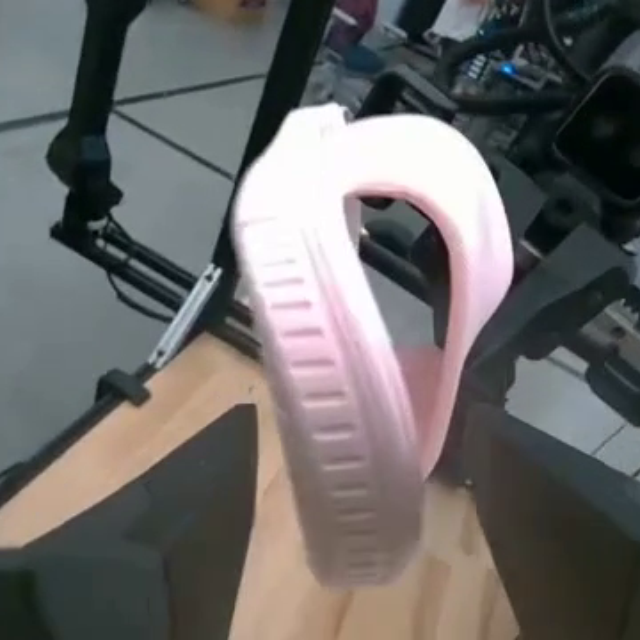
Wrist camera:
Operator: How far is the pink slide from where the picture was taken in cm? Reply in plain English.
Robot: The distance between the lens and the pink slide is 9.8 centimetres.
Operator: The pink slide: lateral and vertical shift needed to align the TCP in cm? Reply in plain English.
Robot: The sideways and vertical offset from the gripper's axis to the pink slide is 0.3 centimetres left and 1.0 centimetres up.
